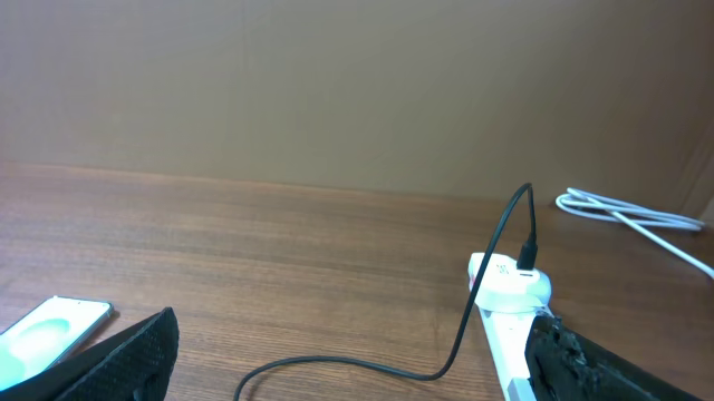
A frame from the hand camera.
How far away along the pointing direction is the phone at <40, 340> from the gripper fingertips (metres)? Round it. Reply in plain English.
Depth-wise, along the approach, the phone at <40, 340> lies in front of the fingers by 0.15 metres.
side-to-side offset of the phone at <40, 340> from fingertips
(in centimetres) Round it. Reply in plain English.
Relative to the jaws, the side-to-side position of the phone at <40, 340> is 26 centimetres left.
